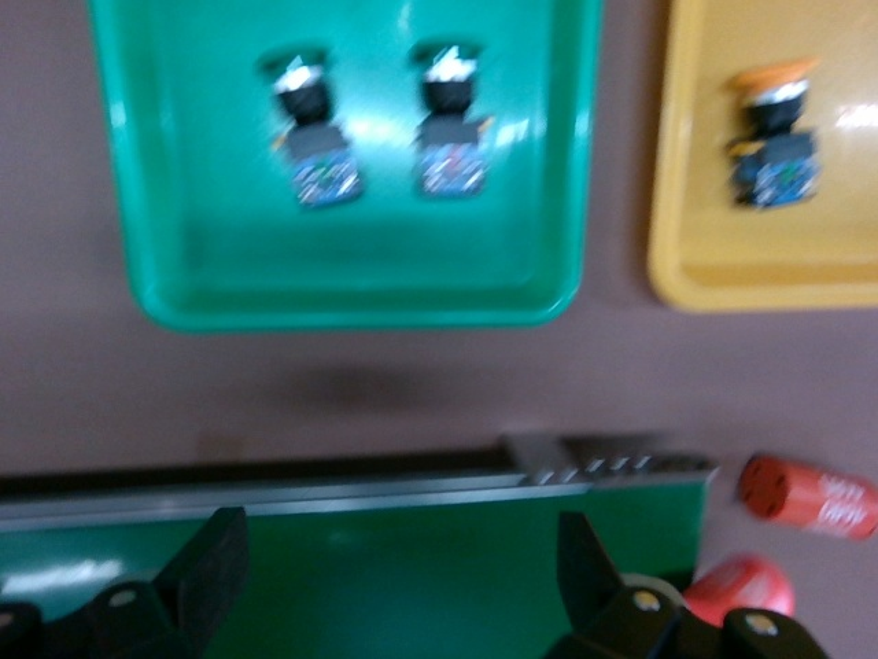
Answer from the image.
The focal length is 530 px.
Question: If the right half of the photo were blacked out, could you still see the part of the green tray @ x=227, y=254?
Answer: yes

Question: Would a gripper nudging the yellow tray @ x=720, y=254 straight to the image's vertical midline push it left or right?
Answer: left

